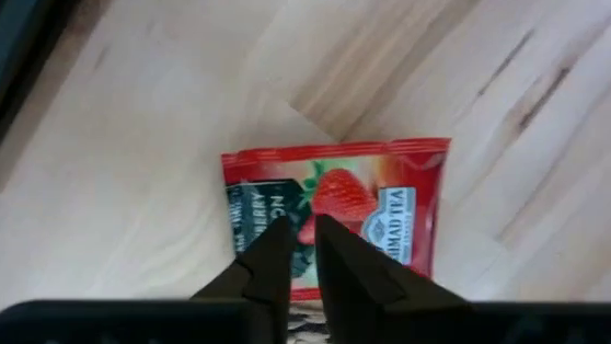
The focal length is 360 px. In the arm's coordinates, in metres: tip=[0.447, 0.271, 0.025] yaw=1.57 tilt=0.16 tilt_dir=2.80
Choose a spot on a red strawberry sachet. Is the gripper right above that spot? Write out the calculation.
Red strawberry sachet: pixel (369, 183)
Spot straight below the gripper: (296, 210)
Offset right in the image ≈ 0.022 m
Offset up in the image ≈ 0.014 m
Image right, in the arm's axes = (cos(yaw), sin(yaw)) = (cos(1.57), sin(1.57)) = (0.001, 1.000)
Image up, in the arm's axes = (-sin(yaw), cos(yaw)) = (-1.000, 0.001)
Move = offset right · image right + offset up · image up = 0.022 · (0.001, 1.000) + 0.014 · (-1.000, 0.001) = (-0.014, 0.022) m
New position = tip + move = (0.447, 0.271) + (-0.014, 0.022) = (0.433, 0.293) m
Distance to move = √((-0.014)² + 0.022²) = 0.026 m
Lined up (within 0.02 m)? 0.026 ≥ 0.02, so no
